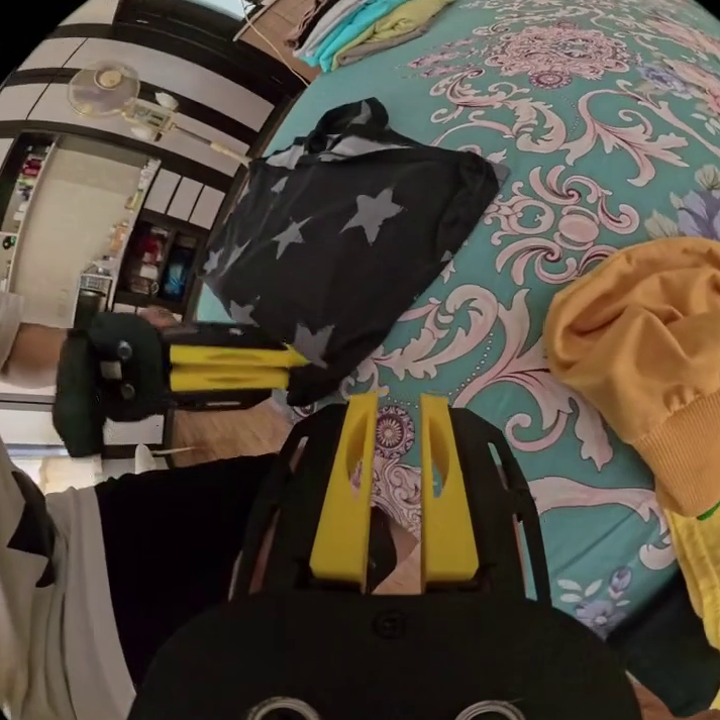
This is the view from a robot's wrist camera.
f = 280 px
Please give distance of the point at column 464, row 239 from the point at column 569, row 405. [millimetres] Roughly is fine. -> 177
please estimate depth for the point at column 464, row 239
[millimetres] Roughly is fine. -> 252
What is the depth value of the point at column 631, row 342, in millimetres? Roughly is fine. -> 113
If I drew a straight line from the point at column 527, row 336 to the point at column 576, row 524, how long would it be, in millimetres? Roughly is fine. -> 150
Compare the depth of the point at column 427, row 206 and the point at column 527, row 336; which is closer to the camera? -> point at column 527, row 336
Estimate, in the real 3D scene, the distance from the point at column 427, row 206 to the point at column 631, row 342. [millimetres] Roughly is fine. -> 236
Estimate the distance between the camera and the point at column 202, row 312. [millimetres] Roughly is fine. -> 674
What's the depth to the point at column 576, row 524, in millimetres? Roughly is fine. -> 142
